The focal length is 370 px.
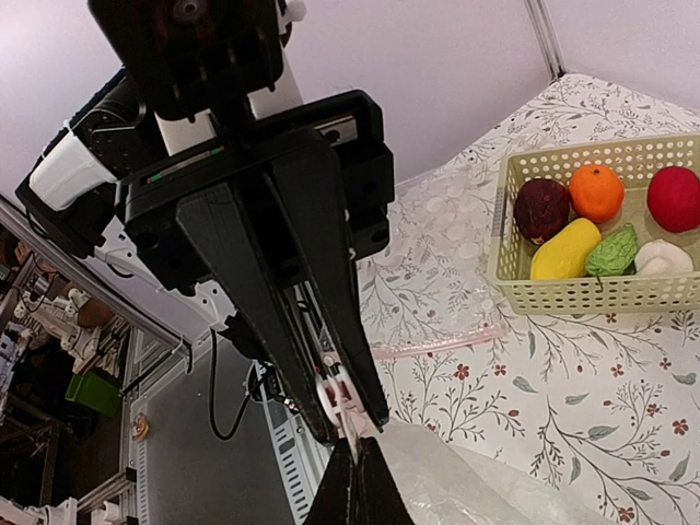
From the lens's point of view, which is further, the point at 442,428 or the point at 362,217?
the point at 442,428

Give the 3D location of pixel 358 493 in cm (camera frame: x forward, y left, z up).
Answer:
(7.4, -0.2, -5.3)

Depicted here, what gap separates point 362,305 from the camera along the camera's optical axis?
561mm

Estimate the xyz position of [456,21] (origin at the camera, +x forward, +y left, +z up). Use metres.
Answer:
(0.574, -0.195, 0.442)

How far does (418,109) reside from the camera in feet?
2.129

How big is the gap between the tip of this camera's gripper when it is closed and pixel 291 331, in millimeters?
38

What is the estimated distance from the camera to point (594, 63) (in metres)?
0.569

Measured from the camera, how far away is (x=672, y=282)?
25.8 cm

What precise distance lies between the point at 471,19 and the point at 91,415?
11.477ft

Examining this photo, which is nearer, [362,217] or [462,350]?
[362,217]

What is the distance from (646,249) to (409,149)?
0.466m

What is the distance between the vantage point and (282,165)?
0.106m

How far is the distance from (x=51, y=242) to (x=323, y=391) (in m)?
0.673

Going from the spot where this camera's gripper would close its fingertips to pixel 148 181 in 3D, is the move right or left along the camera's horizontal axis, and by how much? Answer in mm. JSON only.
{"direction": "left", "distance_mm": 70}

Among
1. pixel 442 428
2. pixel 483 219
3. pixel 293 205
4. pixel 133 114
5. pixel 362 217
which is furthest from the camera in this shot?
pixel 483 219

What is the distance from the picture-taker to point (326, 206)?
10.4cm

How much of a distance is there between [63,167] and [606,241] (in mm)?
526

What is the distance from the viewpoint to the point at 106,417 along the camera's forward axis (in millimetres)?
2358

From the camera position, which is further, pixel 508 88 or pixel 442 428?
pixel 508 88

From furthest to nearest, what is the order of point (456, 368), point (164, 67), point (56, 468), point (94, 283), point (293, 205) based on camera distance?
point (56, 468) → point (94, 283) → point (456, 368) → point (293, 205) → point (164, 67)

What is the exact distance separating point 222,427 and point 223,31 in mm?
616

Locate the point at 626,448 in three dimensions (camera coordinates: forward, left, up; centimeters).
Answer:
(25.4, -25.9, -17.8)

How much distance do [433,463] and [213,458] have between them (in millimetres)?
367

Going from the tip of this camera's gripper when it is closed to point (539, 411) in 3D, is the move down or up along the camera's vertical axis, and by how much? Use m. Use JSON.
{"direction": "down", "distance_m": 0.103}

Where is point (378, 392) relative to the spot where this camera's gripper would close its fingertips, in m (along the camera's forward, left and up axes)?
(-0.002, -0.006, 0.019)

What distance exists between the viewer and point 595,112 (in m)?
0.529

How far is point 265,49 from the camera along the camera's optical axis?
0.243 ft
